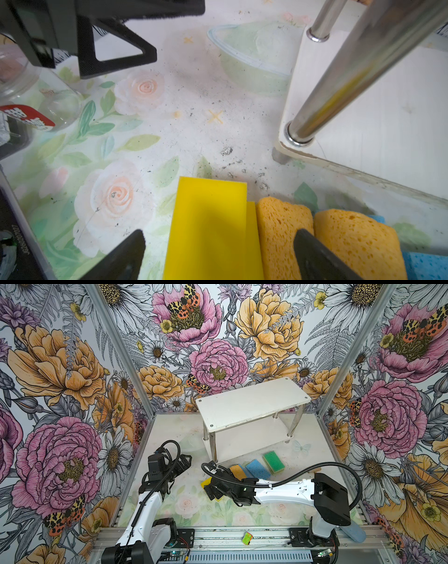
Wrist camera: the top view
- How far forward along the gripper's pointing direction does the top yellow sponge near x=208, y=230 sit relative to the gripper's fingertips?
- approx. 3.7 cm
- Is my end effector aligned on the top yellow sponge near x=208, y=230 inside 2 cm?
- no
